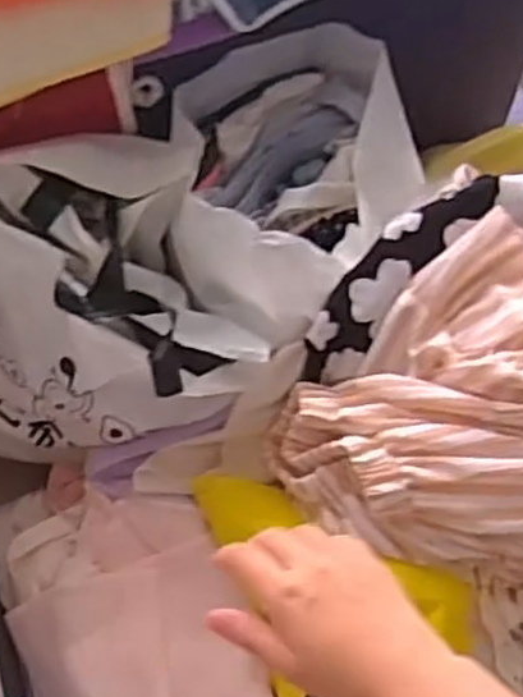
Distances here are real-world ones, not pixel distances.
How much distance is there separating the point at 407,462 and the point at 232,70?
1.194 ft

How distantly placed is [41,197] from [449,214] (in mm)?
324

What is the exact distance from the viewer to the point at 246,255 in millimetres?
720

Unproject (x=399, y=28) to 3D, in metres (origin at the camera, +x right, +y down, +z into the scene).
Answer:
(0.110, -0.263, 0.802)

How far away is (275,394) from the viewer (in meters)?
0.760

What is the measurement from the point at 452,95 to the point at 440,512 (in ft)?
1.351

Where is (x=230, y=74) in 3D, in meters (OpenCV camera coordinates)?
(-0.030, -0.229, 0.792)

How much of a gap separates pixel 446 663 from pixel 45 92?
53.2 centimetres

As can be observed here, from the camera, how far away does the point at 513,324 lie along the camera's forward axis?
681 mm

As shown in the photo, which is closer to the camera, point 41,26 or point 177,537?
point 41,26

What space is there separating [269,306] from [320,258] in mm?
55

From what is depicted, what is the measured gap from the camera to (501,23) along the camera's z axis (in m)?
0.844

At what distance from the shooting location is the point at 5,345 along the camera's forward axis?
29.59 inches

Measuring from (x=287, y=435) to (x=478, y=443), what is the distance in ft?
0.503

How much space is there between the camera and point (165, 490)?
2.546 feet

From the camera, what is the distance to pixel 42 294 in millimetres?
701

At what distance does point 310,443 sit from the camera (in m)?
0.722

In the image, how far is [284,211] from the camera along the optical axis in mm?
780

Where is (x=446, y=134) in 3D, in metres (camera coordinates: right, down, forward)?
(0.177, -0.204, 0.935)

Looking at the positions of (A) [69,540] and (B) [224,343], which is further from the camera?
(A) [69,540]
